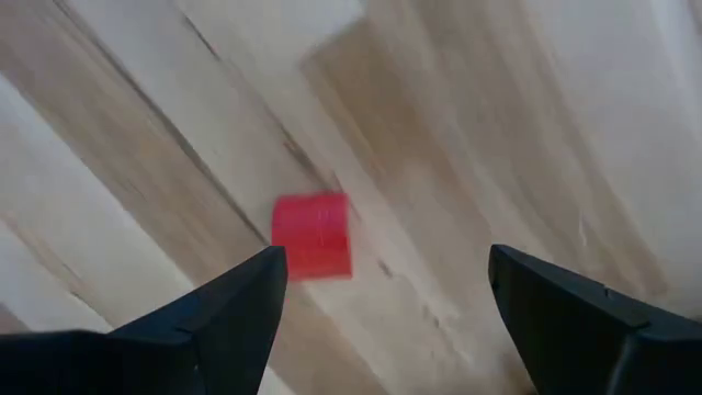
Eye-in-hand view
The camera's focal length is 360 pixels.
Input: Not the length, the width: how wide is the red block at (310, 224)? In centimeters, please. Digits only.
Output: 3.0
Input: Range to the red block at (310, 224)? In centimeters, please. Digits only.
Output: 14.3
